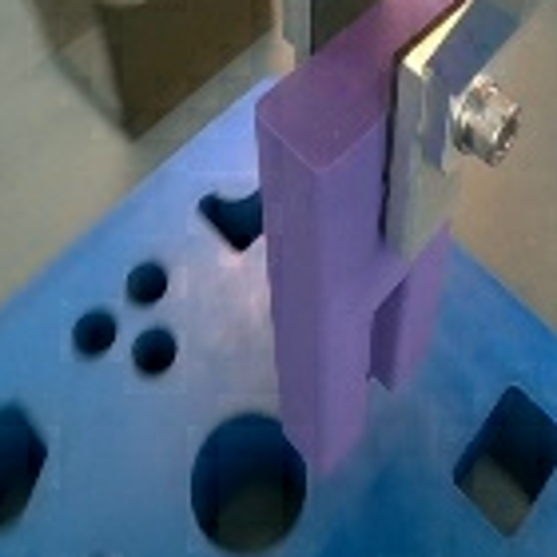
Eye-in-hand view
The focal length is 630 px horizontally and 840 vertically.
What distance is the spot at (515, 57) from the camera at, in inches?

15.7 inches

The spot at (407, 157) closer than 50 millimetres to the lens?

no

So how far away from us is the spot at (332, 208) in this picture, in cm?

12.6 centimetres

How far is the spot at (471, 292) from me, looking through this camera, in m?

0.261 metres

